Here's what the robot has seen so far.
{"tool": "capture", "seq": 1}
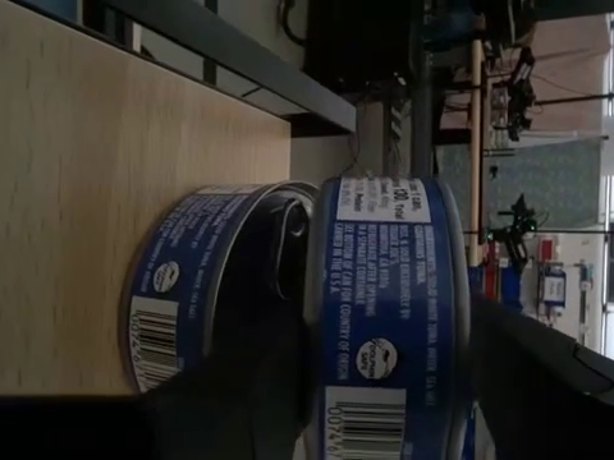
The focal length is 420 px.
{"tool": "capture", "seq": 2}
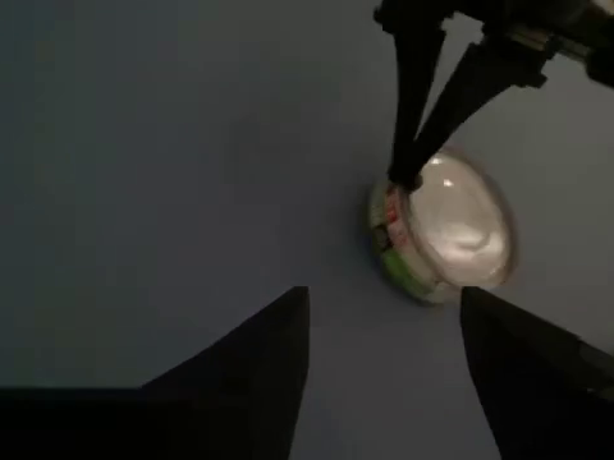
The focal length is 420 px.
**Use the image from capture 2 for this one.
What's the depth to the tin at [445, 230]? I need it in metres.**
around 0.22 metres

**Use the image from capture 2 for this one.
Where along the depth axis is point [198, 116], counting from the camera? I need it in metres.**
around 0.21 metres

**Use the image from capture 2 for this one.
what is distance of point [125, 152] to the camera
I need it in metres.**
around 0.19 metres

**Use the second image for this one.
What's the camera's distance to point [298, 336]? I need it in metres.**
around 0.09 metres

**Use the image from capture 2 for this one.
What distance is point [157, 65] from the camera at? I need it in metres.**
around 0.22 metres

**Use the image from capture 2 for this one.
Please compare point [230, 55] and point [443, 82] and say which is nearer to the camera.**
point [230, 55]

